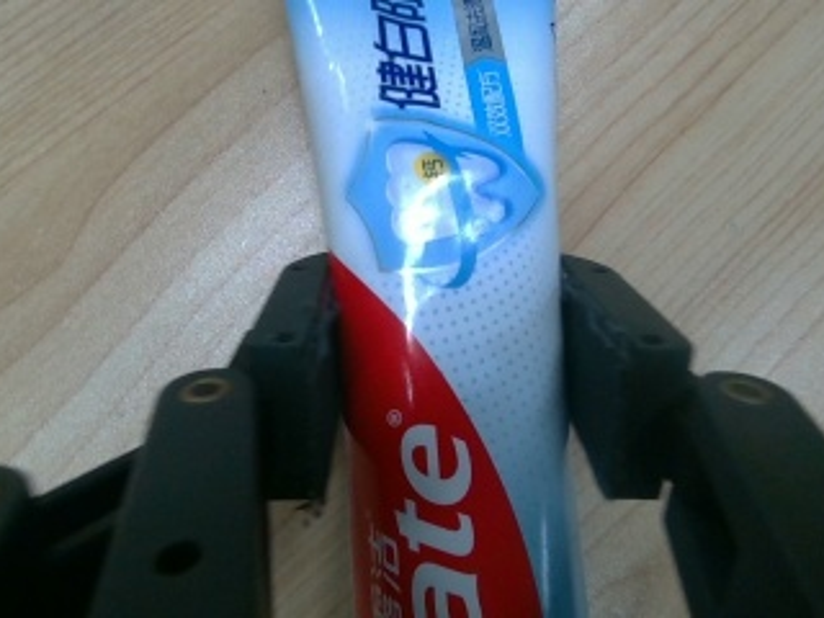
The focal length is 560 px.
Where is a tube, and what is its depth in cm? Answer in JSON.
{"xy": [426, 70], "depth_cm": 8.6}
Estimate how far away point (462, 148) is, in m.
0.083
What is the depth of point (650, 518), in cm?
11.3
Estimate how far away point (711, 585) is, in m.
0.063
